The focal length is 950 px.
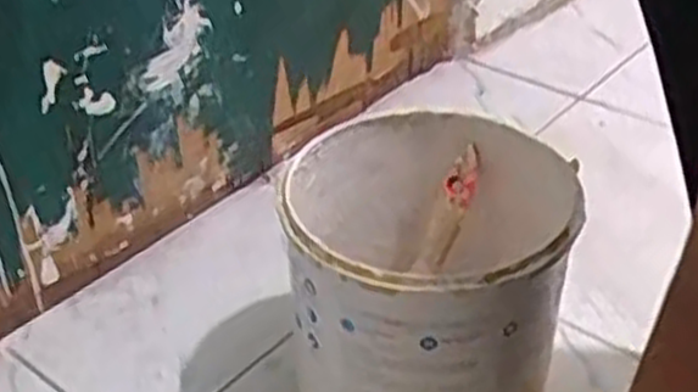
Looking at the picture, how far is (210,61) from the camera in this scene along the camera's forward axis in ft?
2.572

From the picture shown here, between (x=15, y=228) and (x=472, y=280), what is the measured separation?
0.364 m

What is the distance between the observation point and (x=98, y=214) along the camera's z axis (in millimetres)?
752

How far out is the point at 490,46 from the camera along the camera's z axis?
43.63 inches

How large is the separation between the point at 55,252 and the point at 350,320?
299mm

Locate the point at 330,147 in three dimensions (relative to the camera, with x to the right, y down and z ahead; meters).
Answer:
(-0.012, -0.032, 0.634)

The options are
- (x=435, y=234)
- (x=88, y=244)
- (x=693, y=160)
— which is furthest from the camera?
(x=88, y=244)

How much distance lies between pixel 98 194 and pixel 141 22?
14.0 cm

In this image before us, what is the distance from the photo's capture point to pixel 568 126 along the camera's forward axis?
97.9cm

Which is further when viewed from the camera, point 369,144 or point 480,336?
point 369,144

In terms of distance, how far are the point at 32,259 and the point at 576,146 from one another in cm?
53.9

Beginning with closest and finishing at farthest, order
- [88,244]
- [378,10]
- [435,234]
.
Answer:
[435,234]
[88,244]
[378,10]

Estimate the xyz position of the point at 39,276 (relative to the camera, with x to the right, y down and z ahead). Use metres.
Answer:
(-0.243, 0.063, 0.729)

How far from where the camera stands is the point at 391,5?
97.2cm

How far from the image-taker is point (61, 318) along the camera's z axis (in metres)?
0.753

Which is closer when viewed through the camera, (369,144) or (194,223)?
(369,144)

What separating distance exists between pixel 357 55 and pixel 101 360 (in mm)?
410

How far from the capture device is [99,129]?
0.713m

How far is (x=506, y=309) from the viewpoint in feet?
1.762

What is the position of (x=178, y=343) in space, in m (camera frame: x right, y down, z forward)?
(-0.133, 0.116, 0.730)

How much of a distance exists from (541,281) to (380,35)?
0.479m

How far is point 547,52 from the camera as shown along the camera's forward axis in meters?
1.177

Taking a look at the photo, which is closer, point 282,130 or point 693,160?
point 693,160
